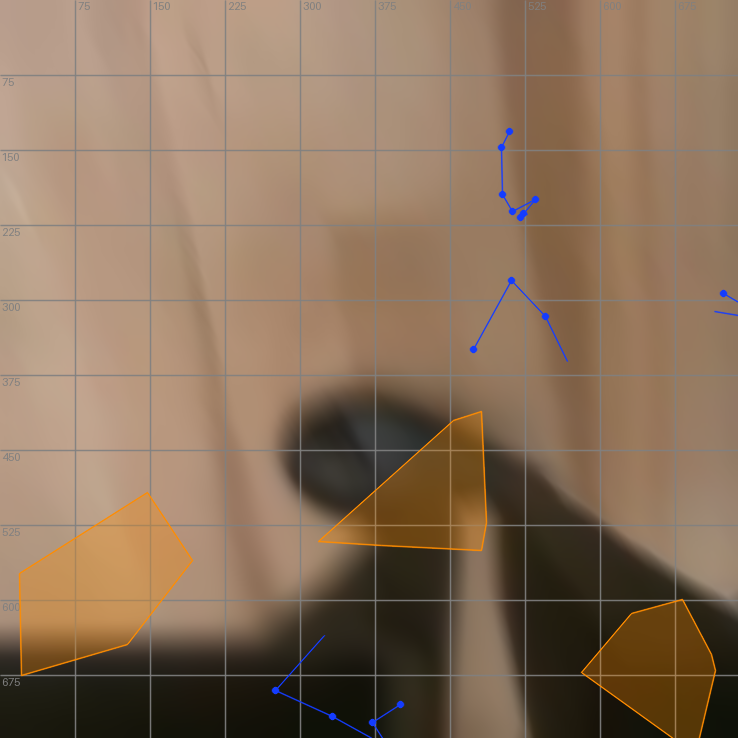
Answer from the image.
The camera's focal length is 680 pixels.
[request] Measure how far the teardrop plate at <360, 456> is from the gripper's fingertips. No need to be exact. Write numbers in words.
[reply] fifteen centimetres
